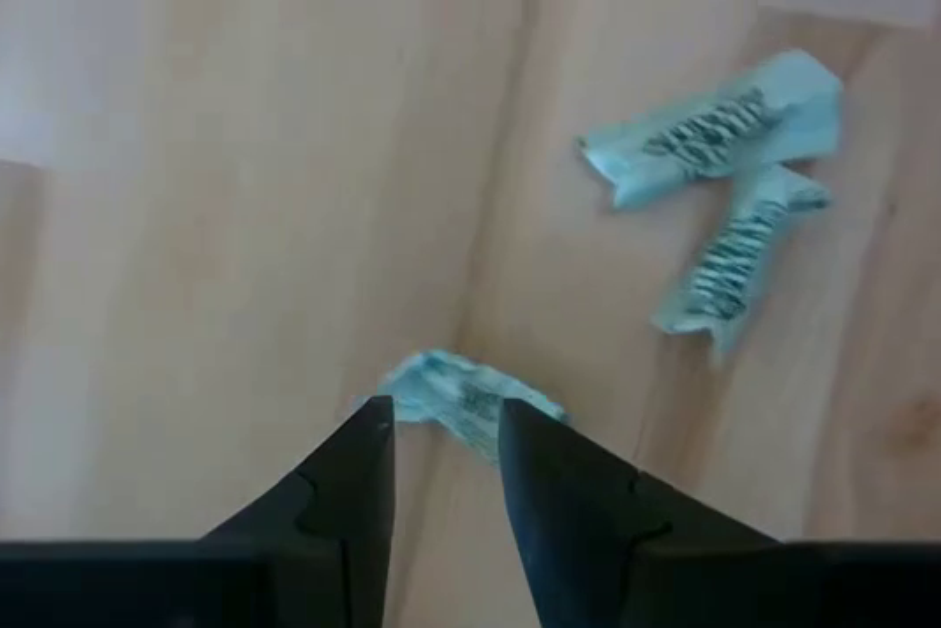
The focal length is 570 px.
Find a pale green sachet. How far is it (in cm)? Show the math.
Pixel: (765, 122)
Edge pixels: (614, 184), (841, 88)
Apparent span = √((841 − 614)² + (184 − 88)²) = 246 px
Real span ≈ 5.9 cm
Distance from the camera = focal length × real span ÷ apparent span = 570 × 5.9 ÷ 246 = 13.7 cm
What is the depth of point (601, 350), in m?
0.16
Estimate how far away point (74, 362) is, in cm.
18.4
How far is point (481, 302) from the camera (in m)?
0.16
